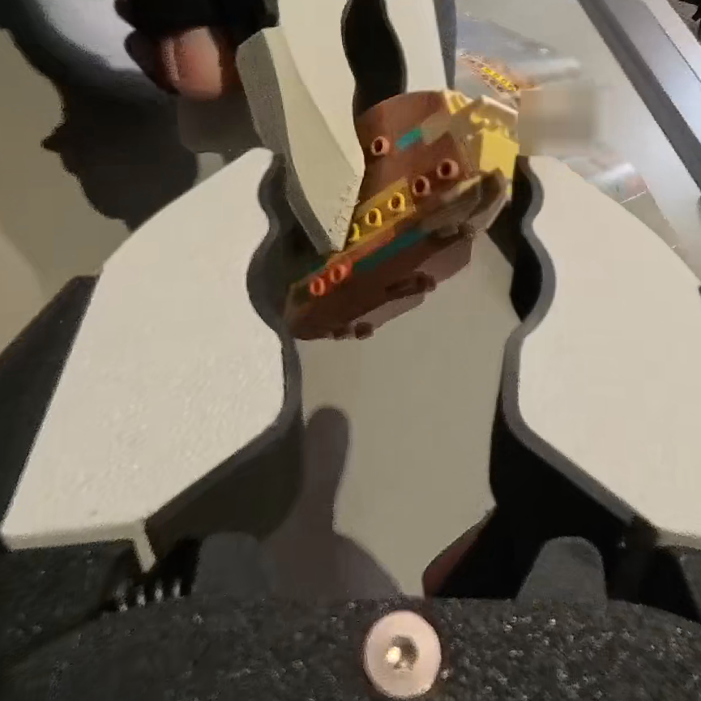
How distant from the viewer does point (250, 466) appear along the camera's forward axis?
75mm

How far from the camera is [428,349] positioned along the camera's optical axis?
260 mm

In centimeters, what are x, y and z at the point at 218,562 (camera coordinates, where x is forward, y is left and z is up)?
(6.6, 1.1, -1.7)

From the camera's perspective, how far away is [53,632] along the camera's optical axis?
0.208 feet

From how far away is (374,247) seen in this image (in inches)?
6.25

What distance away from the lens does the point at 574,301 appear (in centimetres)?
8.8

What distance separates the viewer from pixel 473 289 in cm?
28.7

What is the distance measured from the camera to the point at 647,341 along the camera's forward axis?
0.272ft

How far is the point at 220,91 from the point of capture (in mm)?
162

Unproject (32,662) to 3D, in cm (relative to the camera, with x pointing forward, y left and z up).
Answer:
(5.8, 2.3, -2.2)

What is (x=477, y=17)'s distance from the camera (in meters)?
0.417
